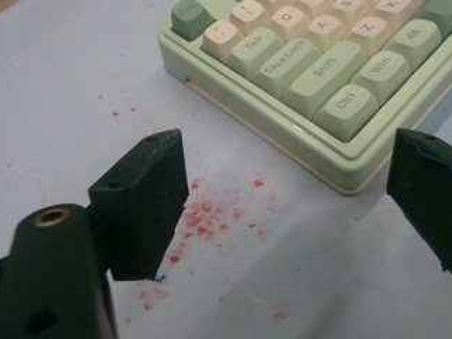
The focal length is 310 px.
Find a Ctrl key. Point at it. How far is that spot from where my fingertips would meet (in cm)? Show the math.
Where the fingertips would meet: at (286, 156), depth ≈ 10.8 cm
Ctrl key: at (351, 109), depth ≈ 12.0 cm
Forward = object depth - fingertip depth = 12.0 - 10.8 = 1.2 cm
Right of the fingertips ≈ 2.6 cm
Down from the fingertips ≈ -1.9 cm
Distance = sqrt(forward^2 + right^2 + down^2) = sqrt(1.2^2 + 2.6^2 + (-1.9)^2) = 3.4 cm
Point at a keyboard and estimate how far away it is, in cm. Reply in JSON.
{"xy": [329, 72], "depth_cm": 13.0}
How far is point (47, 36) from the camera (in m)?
0.256
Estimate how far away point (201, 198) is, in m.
0.148
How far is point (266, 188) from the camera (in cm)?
14.3
